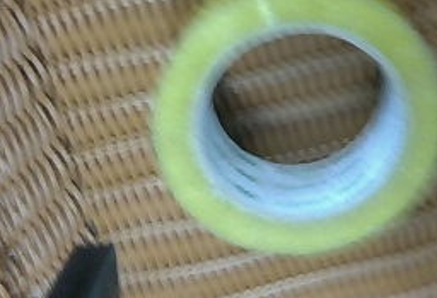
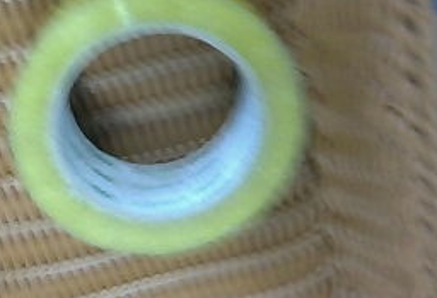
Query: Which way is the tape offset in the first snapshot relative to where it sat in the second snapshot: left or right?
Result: right
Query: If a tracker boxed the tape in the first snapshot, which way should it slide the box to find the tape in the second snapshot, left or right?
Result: left
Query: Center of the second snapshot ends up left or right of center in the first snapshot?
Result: right
